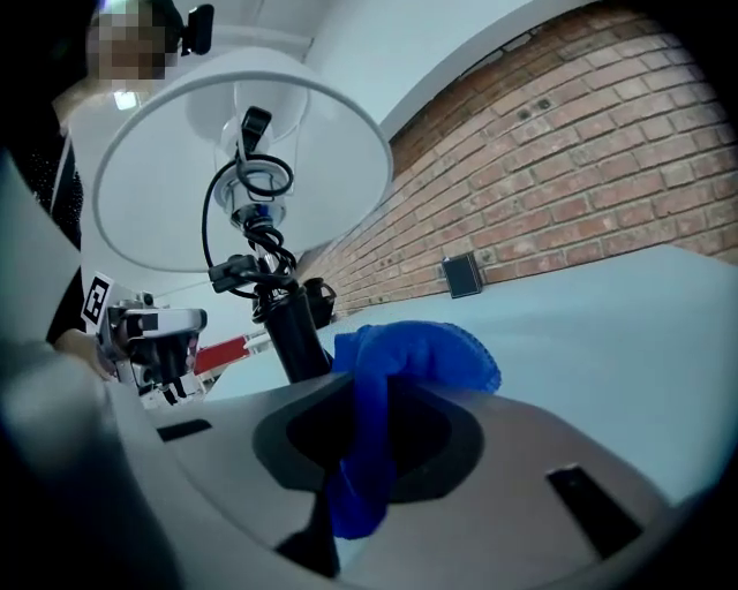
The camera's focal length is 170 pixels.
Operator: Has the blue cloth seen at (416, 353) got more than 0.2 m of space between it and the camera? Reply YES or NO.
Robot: NO
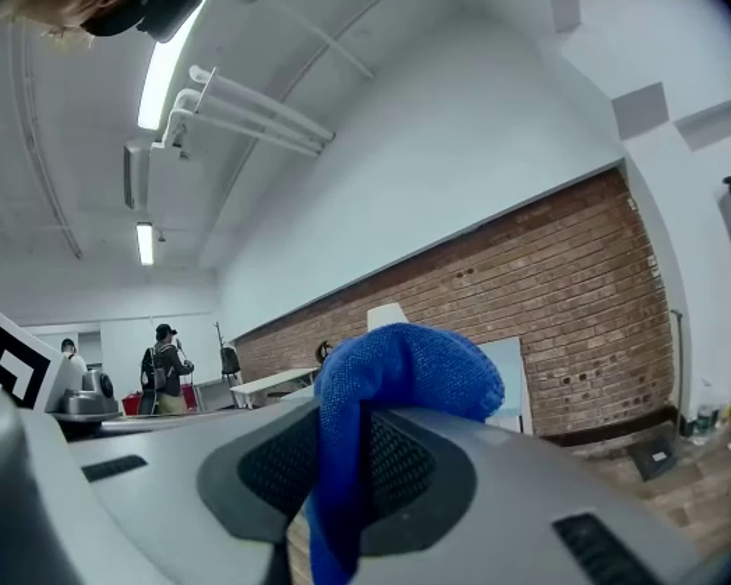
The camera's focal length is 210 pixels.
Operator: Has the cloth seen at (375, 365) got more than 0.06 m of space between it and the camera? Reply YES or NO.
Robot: YES
